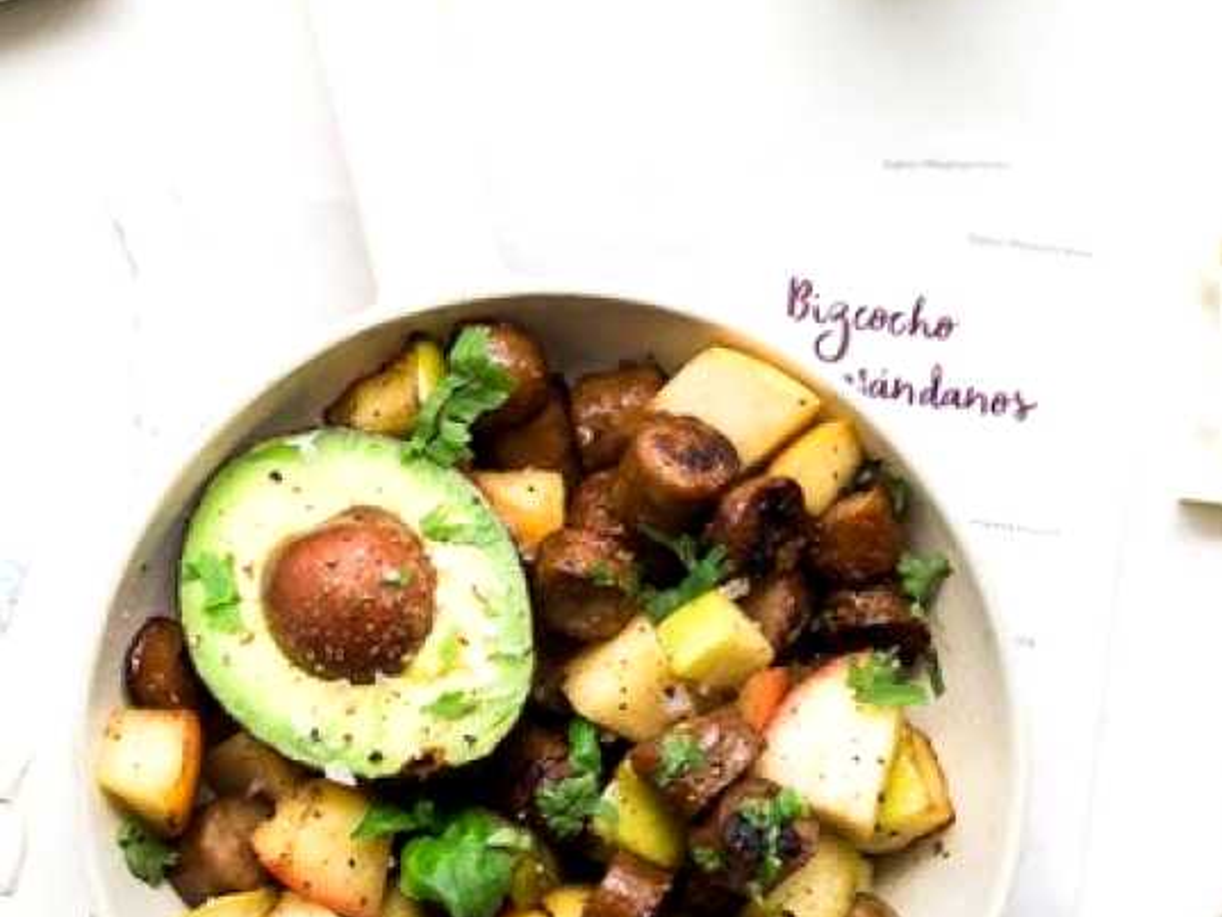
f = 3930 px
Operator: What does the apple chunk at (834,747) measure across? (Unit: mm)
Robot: roughly 34 mm
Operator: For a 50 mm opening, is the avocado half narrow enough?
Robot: no
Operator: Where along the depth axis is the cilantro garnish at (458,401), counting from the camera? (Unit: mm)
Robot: roughly 947 mm
